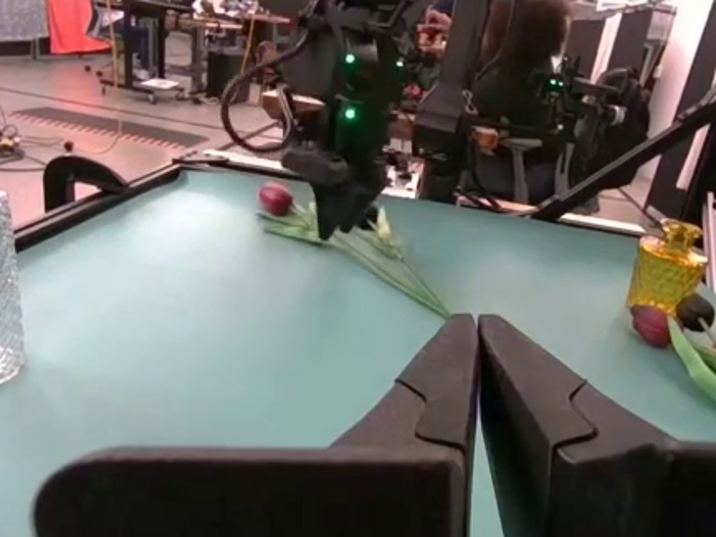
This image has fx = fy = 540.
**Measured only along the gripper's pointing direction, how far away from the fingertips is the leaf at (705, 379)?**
The leaf at (705, 379): 28.6cm.

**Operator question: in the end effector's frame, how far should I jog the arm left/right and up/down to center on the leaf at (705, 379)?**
Shift 21.7cm right and 19.9cm down.

